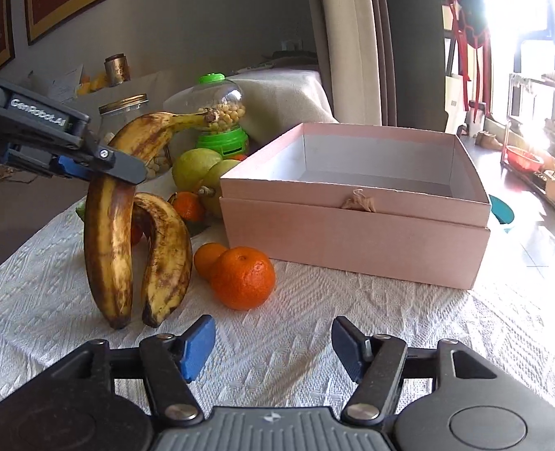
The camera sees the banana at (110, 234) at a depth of 6.7 inches.
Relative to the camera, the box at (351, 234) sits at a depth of 8.0 inches.
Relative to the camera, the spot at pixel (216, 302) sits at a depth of 8.2 inches.
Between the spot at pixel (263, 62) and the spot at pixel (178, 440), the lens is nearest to the spot at pixel (178, 440).
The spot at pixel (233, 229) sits 9.6 inches from the camera.
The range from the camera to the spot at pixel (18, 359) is 6.2 inches.
